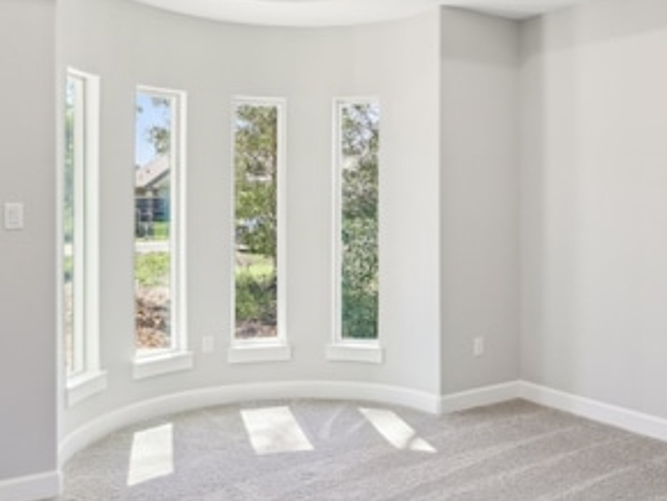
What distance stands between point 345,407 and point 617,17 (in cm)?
300

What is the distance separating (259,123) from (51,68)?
1.88 meters

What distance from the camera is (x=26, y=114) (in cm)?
375

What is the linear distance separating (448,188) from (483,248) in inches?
18.9

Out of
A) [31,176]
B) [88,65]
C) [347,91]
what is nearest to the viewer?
[31,176]

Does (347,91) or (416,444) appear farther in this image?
(347,91)

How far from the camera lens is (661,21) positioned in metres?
4.12

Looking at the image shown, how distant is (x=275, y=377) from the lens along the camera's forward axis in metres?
5.52

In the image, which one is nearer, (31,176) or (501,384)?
(31,176)

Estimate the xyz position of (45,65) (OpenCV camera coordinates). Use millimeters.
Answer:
(-1287, -850, 3774)

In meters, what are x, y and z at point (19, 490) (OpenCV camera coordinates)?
(-1.36, 1.06, 3.83)

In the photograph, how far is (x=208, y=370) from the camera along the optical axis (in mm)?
5397

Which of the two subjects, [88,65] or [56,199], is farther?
[88,65]

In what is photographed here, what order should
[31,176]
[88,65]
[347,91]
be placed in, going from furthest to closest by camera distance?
[347,91] → [88,65] → [31,176]

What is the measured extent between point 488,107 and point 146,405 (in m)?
2.85

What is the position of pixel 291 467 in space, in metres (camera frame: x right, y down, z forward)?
(-0.19, 1.09, 4.12)

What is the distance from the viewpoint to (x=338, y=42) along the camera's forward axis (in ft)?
17.6

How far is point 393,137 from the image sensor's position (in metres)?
5.21

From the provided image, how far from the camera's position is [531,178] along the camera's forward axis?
5.08 metres

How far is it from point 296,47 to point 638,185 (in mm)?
2507

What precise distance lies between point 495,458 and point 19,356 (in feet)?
7.63

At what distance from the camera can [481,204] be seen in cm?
504

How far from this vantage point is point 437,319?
495cm
